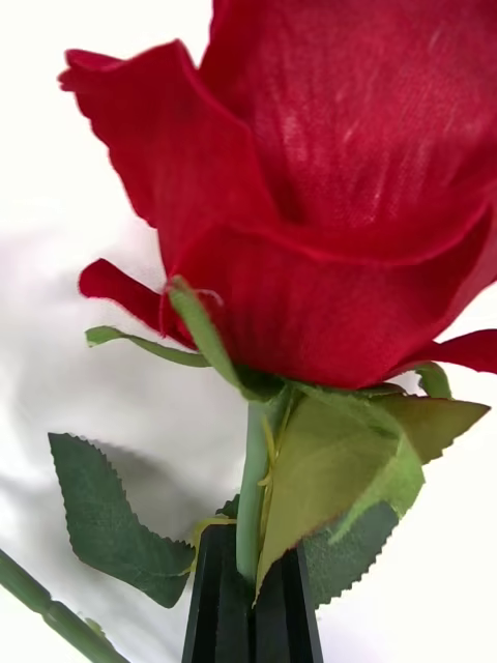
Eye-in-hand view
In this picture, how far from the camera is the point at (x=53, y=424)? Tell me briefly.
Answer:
About 11.9 centimetres from the camera.
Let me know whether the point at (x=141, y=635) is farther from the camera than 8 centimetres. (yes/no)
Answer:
Yes
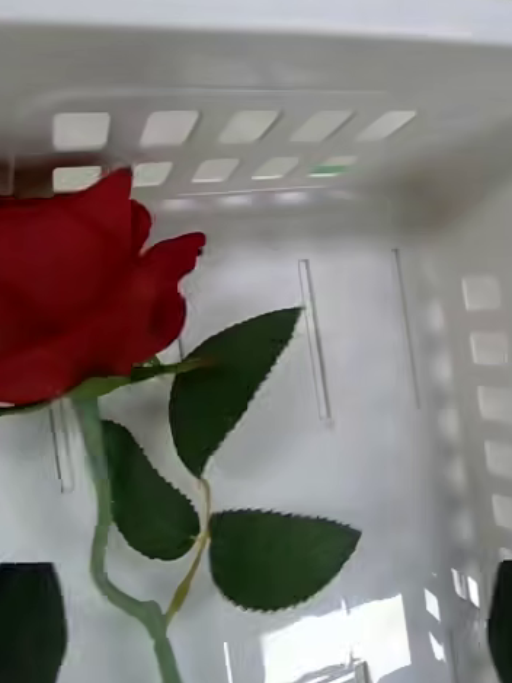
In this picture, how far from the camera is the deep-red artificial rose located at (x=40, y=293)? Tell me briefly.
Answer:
About 15.0 centimetres from the camera.
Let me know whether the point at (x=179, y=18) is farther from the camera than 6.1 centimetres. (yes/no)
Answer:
Yes
